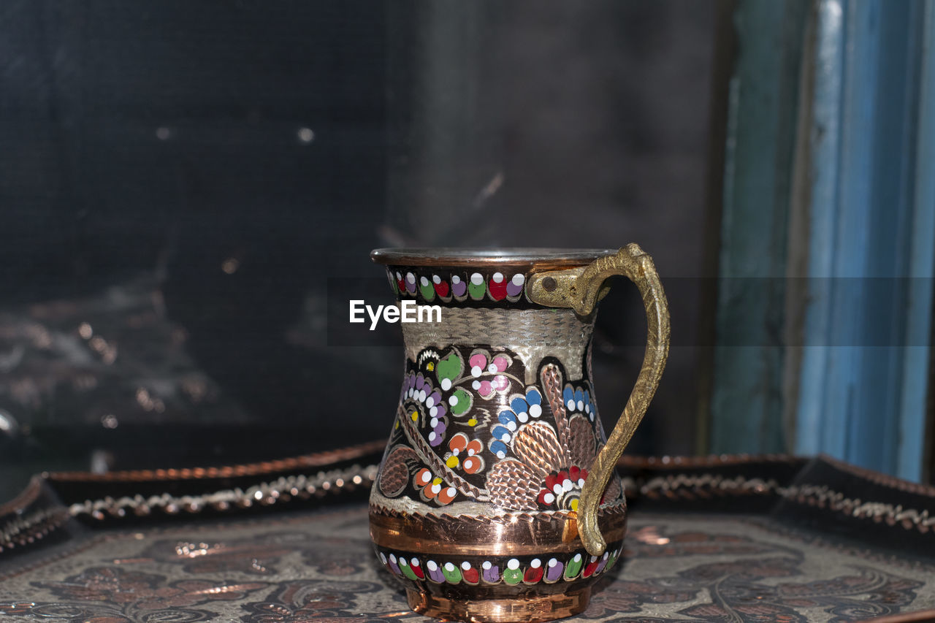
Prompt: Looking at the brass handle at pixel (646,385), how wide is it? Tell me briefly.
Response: About 4.7 cm across.

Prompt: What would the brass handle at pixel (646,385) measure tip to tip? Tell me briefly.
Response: Maybe 9.6 cm.

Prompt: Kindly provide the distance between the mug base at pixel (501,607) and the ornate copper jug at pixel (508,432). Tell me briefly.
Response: Somewhere around 5.9 cm.

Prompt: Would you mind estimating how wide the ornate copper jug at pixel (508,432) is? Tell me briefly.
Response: Around 7.6 cm, I'd say.

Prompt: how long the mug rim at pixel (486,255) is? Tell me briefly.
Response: Roughly 8.1 cm.

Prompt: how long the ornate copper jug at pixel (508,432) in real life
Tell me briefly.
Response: I'd put the ornate copper jug at pixel (508,432) at 12.3 cm.

